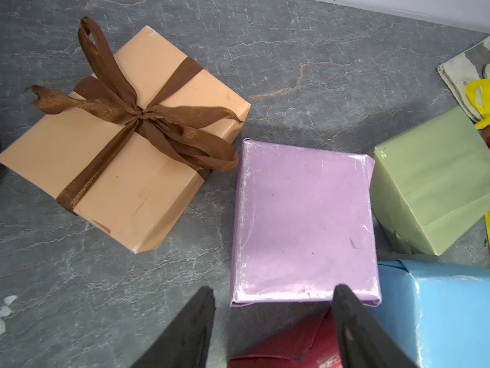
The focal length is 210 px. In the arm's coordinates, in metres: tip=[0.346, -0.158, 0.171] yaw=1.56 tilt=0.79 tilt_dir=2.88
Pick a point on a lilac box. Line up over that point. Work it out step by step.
Lilac box: at (304, 244)
Spot straight below the gripper: (247, 277)
Gap right in the image ~ 0.050 m
Gap up in the image ~ 0.024 m
Image right, in the arm's axes = (cos(yaw), sin(yaw)) = (cos(1.56), sin(1.56)) = (0.011, 1.000)
Image up, in the arm's axes = (-sin(yaw), cos(yaw)) = (-1.000, 0.011)
Move = gap right * image right + gap up * image up = 0.050 * (0.011, 1.000) + 0.024 * (-1.000, 0.011) = (-0.023, 0.050) m
New position = tip + move = (0.346, -0.158) + (-0.023, 0.050) = (0.323, -0.108) m
Length of the move = sqrt((-0.023)**2 + 0.050**2) = 0.055 m
Lined up before moving (within 0.02 m)? 0.055 >= 0.02, so no
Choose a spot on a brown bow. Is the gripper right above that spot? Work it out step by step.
Brown bow: at (169, 127)
Spot straight below the gripper: (247, 277)
Gap right in the image ~ -0.073 m
Gap up in the image ~ 0.121 m
Image right, in the arm's axes = (cos(yaw), sin(yaw)) = (cos(1.56), sin(1.56)) = (0.011, 1.000)
Image up, in the arm's axes = (-sin(yaw), cos(yaw)) = (-1.000, 0.011)
Move = gap right * image right + gap up * image up = -0.073 * (0.011, 1.000) + 0.121 * (-1.000, 0.011) = (-0.122, -0.072) m
New position = tip + move = (0.346, -0.158) + (-0.122, -0.072) = (0.224, -0.230) m
Length of the move = sqrt((-0.122)**2 + (-0.072)**2) = 0.142 m
Lined up (within 0.02 m)? 0.142 >= 0.02, so no
